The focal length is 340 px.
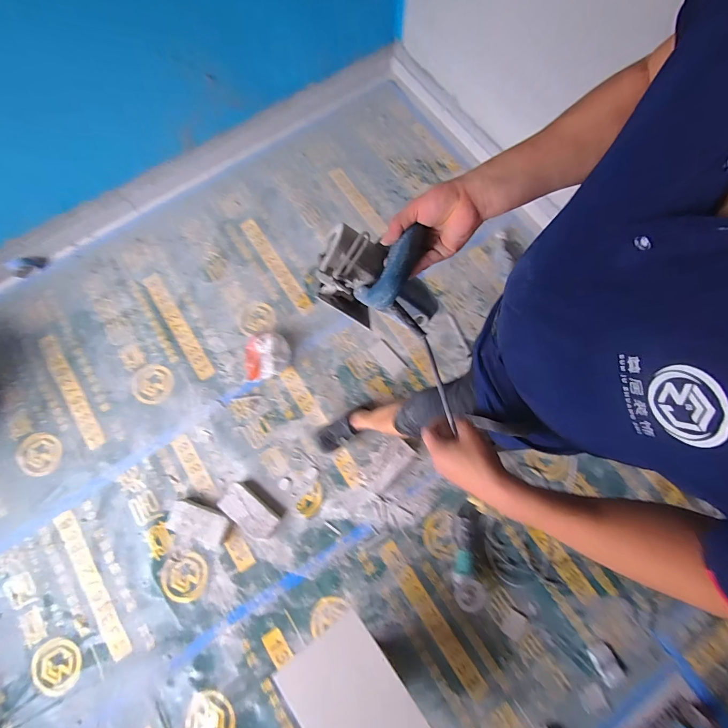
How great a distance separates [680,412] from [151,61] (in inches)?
69.77

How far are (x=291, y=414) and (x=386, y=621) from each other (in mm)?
797

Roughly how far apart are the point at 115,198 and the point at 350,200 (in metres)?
0.995

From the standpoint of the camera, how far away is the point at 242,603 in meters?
1.205

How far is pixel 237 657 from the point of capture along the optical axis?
117.2 cm

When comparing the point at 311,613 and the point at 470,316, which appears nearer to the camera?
the point at 311,613

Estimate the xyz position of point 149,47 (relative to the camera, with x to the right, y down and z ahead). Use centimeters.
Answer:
(-73.8, -109.1, 118.4)

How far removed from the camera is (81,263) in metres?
1.481

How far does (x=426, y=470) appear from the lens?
4.310ft

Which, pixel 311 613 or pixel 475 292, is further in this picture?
pixel 475 292

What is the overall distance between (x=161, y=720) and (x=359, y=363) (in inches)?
54.30

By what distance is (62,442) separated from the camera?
1349mm

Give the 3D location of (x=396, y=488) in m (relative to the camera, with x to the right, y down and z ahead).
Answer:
(0.124, 0.469, 1.294)

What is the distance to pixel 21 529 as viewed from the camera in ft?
4.159

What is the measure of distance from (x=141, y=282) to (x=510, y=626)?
194.6 centimetres

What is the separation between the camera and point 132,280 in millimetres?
1456

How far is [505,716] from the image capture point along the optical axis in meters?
1.116

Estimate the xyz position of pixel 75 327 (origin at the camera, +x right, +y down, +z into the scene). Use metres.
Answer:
(-1.212, -0.154, 1.444)

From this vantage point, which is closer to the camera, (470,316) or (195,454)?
(195,454)

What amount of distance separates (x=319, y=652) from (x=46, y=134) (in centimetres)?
194.2

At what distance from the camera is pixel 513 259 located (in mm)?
1463
